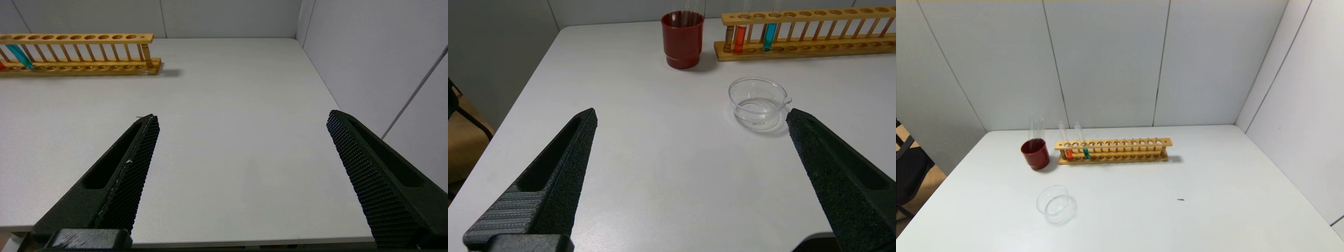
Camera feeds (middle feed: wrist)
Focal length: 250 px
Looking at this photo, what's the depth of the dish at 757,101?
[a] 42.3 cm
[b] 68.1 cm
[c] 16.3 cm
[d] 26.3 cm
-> [a]
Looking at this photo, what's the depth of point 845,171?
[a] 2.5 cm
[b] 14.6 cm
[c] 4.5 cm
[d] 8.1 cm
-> [d]
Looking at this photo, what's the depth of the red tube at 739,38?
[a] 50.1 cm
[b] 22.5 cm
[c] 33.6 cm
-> [a]
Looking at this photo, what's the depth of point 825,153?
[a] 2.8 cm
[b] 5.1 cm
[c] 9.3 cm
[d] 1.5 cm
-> [c]
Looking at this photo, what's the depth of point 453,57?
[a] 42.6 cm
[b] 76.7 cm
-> [b]
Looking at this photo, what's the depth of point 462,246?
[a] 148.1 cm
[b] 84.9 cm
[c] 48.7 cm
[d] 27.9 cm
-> [d]
